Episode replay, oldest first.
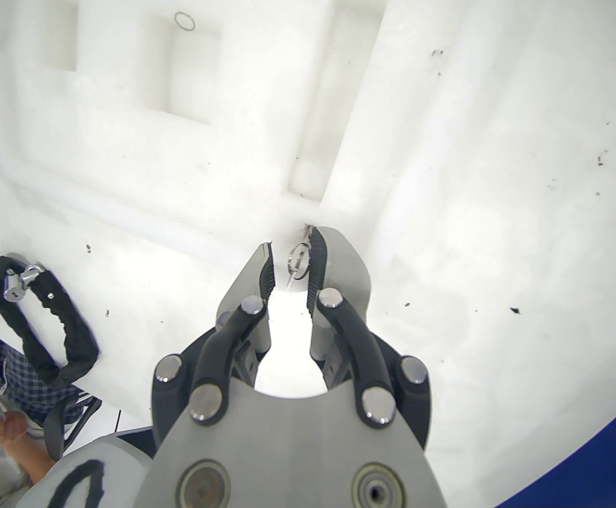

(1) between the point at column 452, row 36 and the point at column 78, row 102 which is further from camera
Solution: The point at column 78, row 102
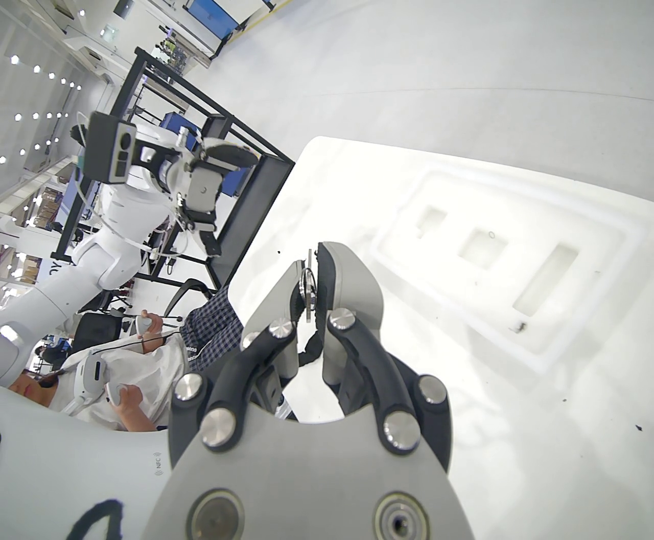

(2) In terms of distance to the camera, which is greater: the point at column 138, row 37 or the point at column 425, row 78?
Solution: The point at column 138, row 37
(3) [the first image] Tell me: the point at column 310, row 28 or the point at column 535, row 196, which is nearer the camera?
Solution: The point at column 310, row 28
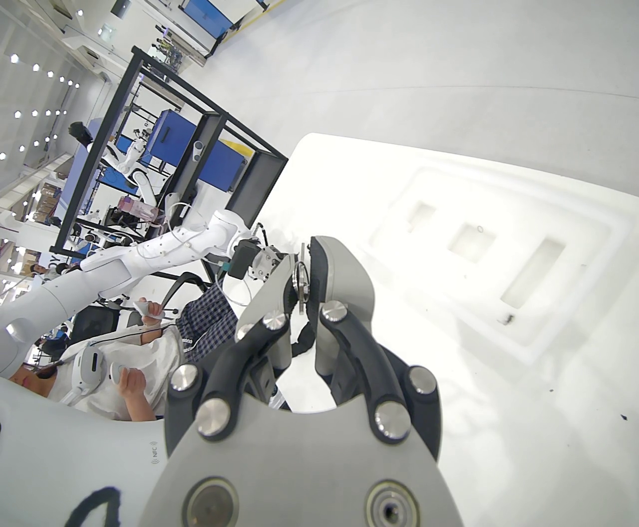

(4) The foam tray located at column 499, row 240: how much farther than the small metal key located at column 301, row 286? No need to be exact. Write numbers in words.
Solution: Two hundred seven millimetres
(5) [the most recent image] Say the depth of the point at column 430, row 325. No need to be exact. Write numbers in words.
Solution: Three hundred seventy-five millimetres
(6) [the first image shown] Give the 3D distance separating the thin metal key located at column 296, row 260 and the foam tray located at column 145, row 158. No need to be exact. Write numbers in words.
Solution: One hundred seventeen millimetres
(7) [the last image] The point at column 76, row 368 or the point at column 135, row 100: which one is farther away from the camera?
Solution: The point at column 135, row 100
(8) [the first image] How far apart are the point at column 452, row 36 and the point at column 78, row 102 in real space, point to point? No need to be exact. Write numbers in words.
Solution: Two hundred twenty millimetres
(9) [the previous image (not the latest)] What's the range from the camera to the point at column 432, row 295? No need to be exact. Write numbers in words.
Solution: Three hundred sixty-four millimetres
